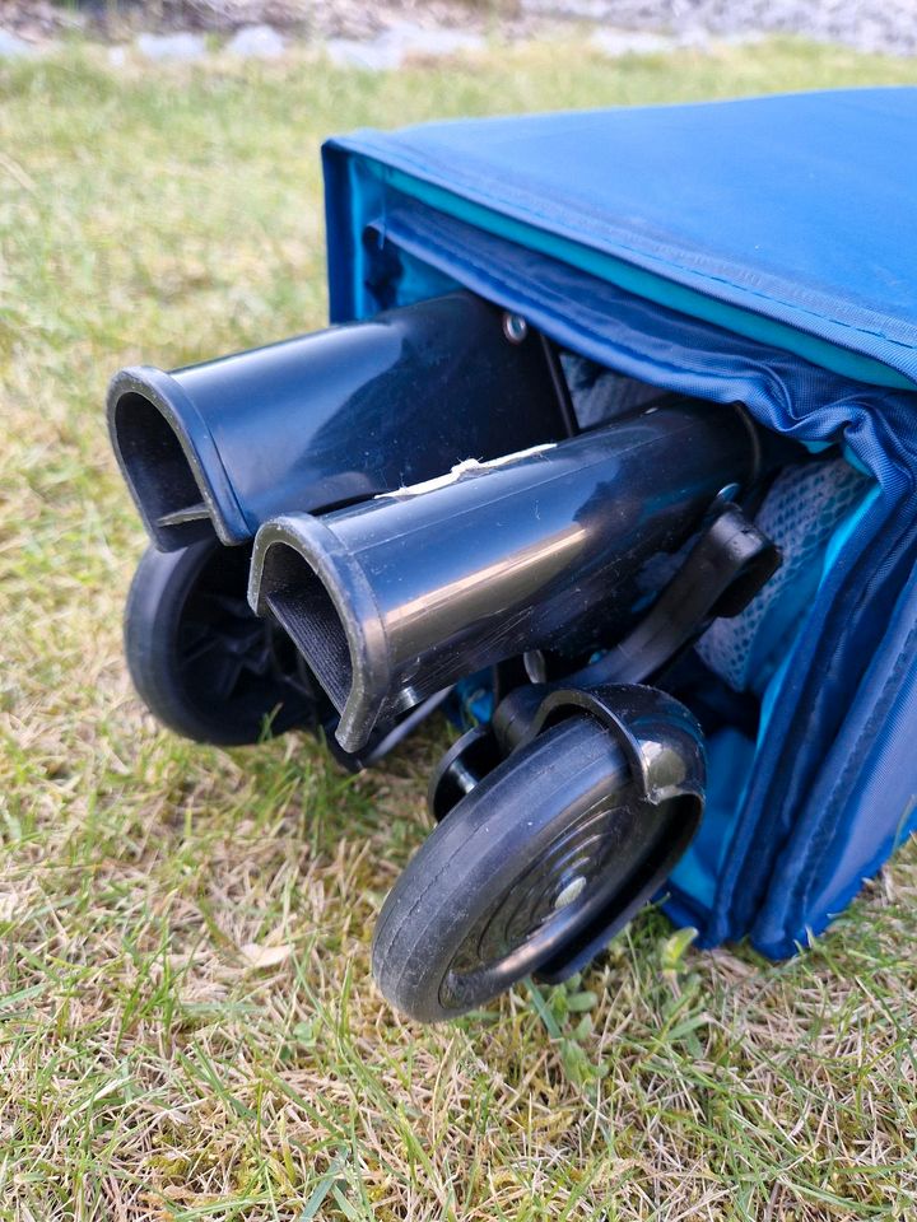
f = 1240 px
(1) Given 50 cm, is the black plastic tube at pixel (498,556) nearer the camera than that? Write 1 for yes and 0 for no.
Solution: 1
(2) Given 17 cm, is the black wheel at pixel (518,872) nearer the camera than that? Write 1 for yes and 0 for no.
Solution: 0
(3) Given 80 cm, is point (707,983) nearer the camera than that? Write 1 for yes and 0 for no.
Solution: 1
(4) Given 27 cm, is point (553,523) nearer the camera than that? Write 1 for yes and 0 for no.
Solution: 0
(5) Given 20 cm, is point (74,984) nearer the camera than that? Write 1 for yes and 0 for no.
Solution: 0
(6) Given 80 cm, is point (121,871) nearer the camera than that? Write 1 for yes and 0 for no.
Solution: 1
